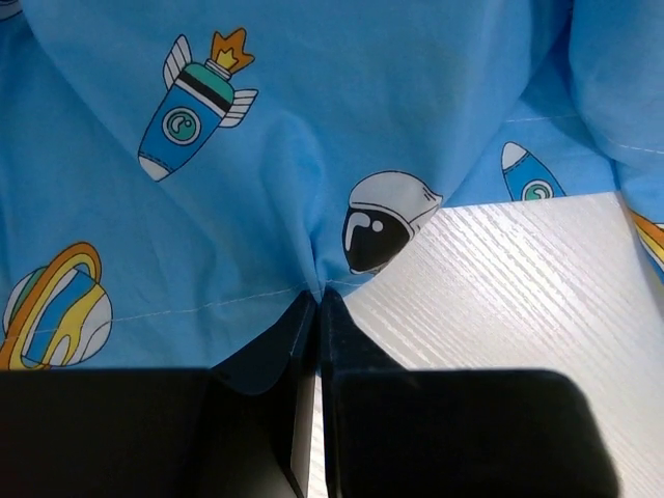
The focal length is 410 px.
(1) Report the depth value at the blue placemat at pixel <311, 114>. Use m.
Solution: Estimated at 0.129m.
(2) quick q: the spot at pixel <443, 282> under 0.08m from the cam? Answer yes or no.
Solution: no
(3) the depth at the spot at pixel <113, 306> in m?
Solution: 0.147m or so.
